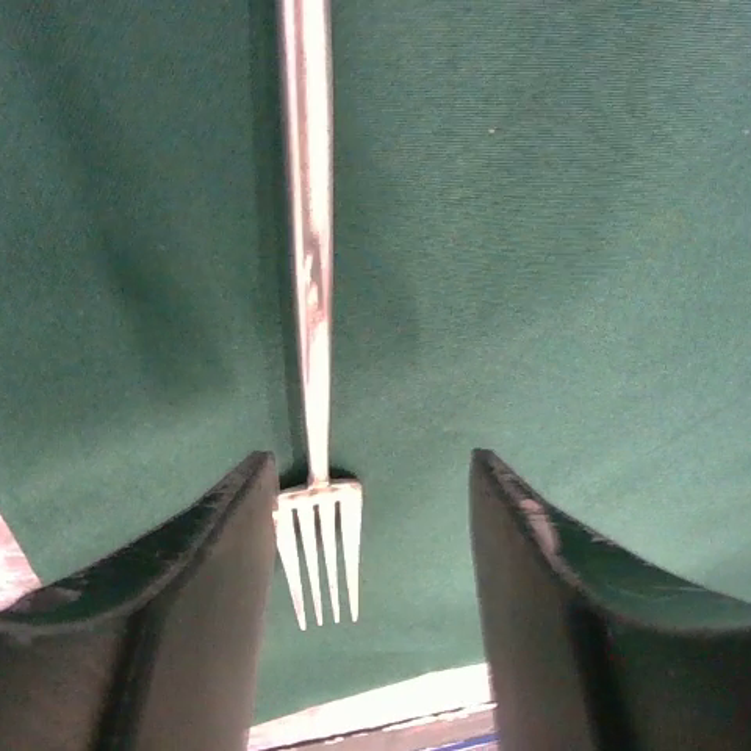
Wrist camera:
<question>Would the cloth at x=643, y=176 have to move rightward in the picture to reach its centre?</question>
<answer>No</answer>
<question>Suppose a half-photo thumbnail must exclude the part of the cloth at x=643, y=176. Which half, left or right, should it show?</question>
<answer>Left</answer>
